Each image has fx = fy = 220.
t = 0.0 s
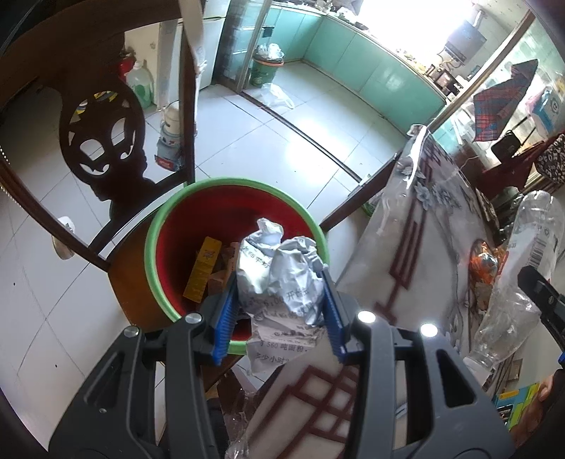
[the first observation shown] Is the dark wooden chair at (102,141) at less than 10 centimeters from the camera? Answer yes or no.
no
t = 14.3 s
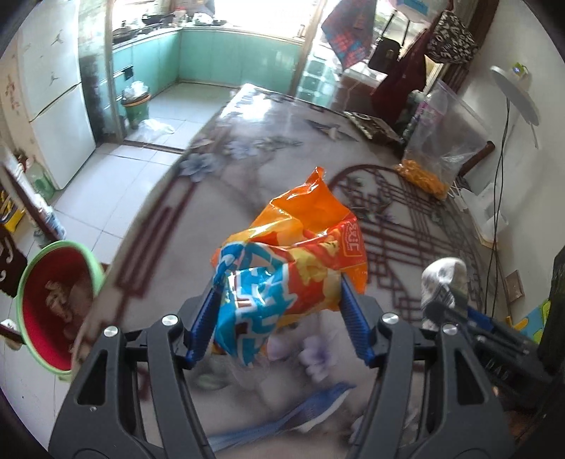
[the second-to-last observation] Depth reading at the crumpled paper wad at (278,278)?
8.9 centimeters
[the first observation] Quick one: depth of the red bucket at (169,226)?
27.7 centimeters
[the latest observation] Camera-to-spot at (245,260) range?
10.4 centimeters
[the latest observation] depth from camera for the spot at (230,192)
29.8 centimeters
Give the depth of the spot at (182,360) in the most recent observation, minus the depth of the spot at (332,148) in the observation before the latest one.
-146.0 centimeters
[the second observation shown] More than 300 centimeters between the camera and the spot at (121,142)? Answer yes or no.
no
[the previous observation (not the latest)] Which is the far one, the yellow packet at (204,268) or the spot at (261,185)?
the yellow packet at (204,268)
